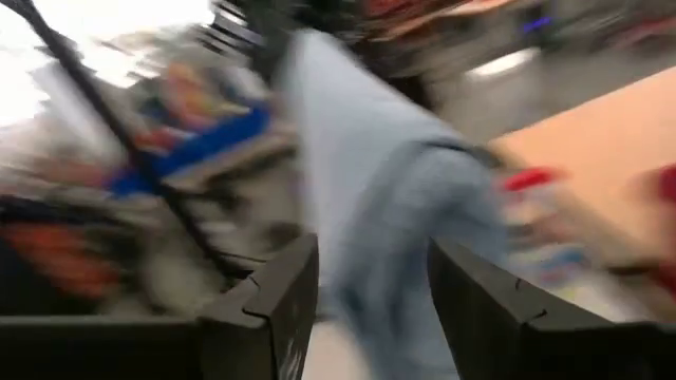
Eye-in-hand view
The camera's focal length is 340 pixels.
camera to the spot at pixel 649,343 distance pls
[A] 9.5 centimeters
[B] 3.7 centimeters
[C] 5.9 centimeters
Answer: [B]
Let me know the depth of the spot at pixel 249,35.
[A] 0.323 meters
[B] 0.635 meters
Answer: [A]
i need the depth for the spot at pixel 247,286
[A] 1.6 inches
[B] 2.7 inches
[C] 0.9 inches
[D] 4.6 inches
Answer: [B]
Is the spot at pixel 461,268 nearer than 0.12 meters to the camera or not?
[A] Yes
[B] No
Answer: [A]
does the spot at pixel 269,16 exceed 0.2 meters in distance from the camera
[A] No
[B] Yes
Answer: [B]
